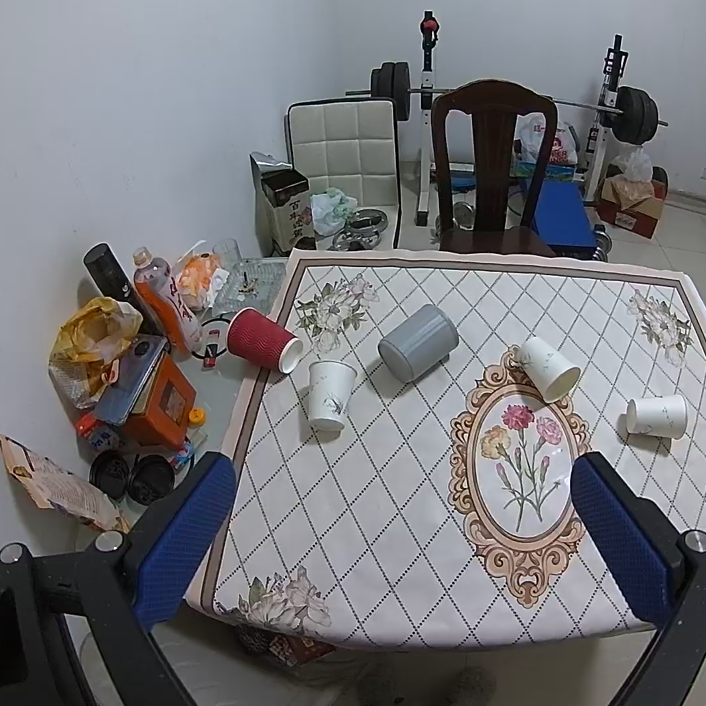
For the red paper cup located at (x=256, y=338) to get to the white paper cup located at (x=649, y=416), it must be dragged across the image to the right.
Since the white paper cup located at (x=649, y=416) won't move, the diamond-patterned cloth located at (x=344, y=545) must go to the right in the image to meet it.
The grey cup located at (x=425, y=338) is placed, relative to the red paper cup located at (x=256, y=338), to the right in this shot.
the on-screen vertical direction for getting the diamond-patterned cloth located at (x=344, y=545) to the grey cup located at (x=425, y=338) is up
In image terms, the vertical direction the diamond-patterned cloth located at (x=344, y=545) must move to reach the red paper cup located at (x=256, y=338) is up.
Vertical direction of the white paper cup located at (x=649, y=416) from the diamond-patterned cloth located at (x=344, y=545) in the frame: up
